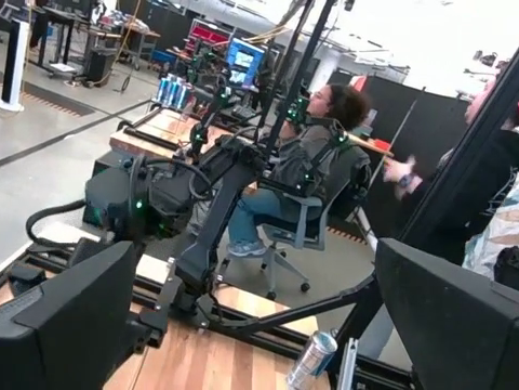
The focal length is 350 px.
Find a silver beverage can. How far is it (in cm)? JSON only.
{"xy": [321, 347], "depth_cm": 68.7}
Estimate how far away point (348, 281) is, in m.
2.97
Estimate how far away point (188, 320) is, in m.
0.80
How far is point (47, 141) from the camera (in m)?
3.48
